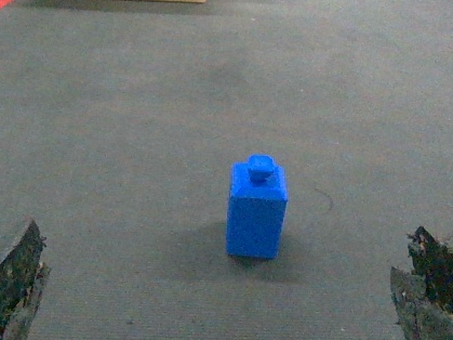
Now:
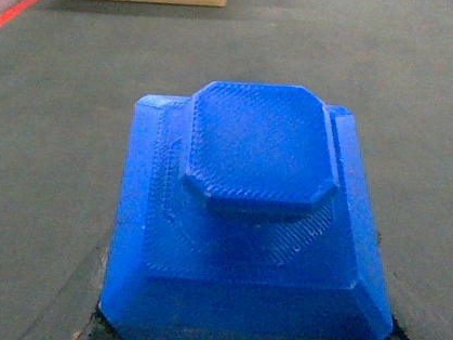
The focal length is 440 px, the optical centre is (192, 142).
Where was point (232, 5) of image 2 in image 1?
[213, 2]
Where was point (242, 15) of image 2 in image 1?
[222, 11]
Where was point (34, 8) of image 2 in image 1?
[12, 4]
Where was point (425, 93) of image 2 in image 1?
[401, 82]
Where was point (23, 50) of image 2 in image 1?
[2, 45]
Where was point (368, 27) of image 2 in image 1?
[345, 21]
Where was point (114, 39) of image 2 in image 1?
[94, 34]
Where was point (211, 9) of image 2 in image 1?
[191, 5]
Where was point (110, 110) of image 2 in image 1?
[90, 101]
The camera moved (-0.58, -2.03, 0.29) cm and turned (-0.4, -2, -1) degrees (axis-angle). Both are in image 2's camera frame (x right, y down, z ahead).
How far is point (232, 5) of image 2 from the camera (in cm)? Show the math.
Same point in image 1: (213, 2)
Lens distortion: small
With the camera's turn undone = (213, 2) rotated by (0.4, 2, 1) degrees = (231, -1)
Shift in y = -1 - 5 = -6 px, too small to triangulate
Depth by eye ≈ 118.8 cm
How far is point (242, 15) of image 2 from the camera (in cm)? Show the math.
Same point in image 1: (222, 11)
Lens distortion: small
With the camera's turn undone = (222, 11) rotated by (0.4, 2, 1) degrees = (240, 8)
Shift in y = 8 - 15 = -7 px, too small to triangulate
Depth by eye ≈ 110.6 cm
